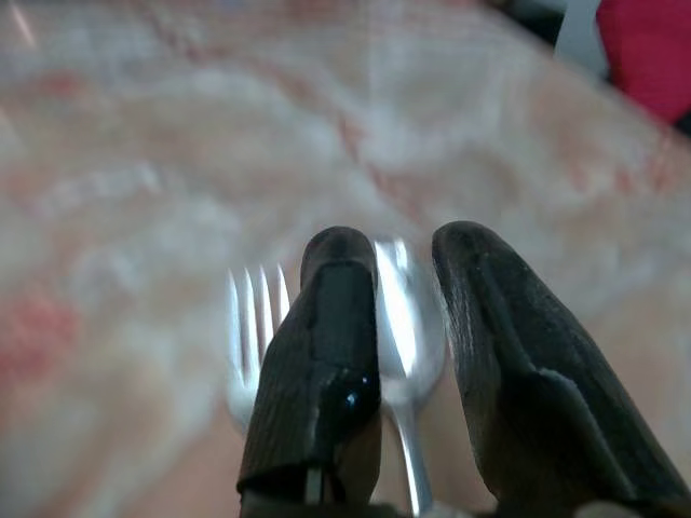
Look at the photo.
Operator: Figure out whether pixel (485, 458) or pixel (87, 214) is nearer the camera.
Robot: Pixel (485, 458).
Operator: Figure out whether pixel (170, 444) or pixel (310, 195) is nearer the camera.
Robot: Pixel (170, 444).
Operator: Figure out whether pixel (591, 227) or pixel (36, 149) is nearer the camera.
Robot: Pixel (591, 227).
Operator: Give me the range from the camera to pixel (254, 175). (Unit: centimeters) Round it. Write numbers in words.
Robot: Twenty-four centimetres.
